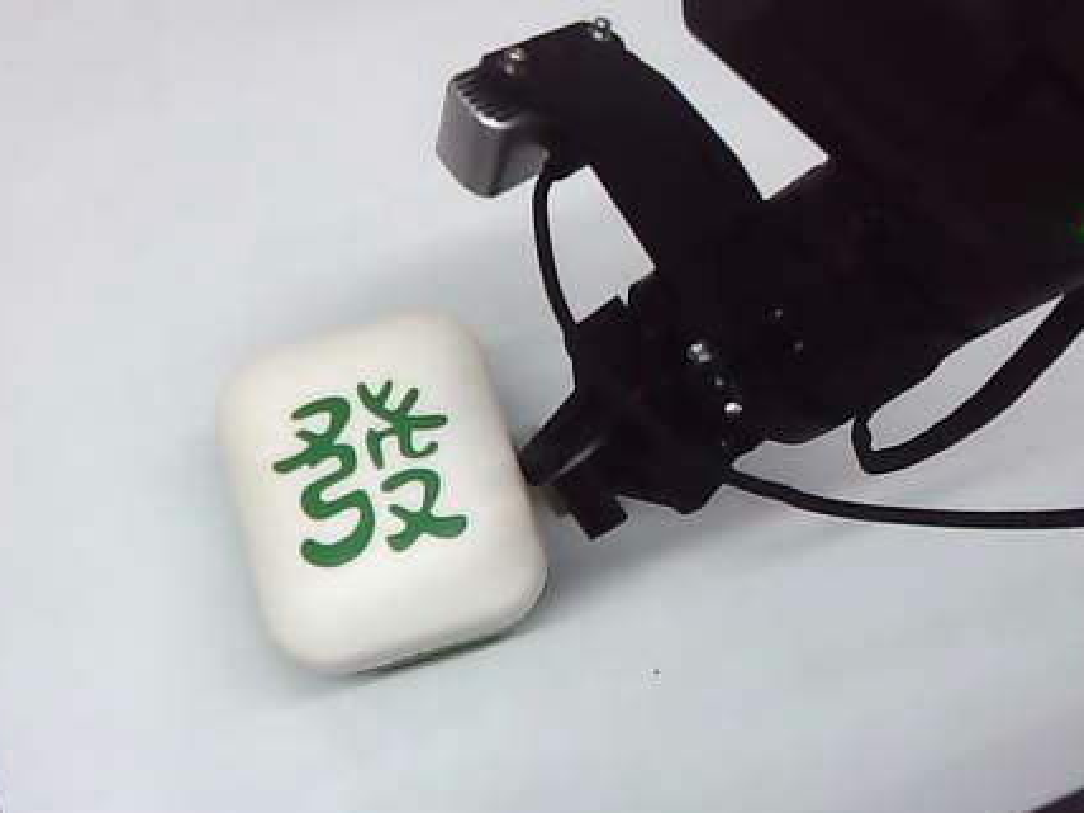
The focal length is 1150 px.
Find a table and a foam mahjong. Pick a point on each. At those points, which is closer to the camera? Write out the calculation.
Table: at (110, 196), depth ≈ 42.2 cm
Foam mahjong: at (386, 500), depth ≈ 33.8 cm
Depths: 33.8 < 42.2
Closer: foam mahjong
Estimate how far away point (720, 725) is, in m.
0.40
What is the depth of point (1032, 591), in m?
0.42
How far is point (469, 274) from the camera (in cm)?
42.8
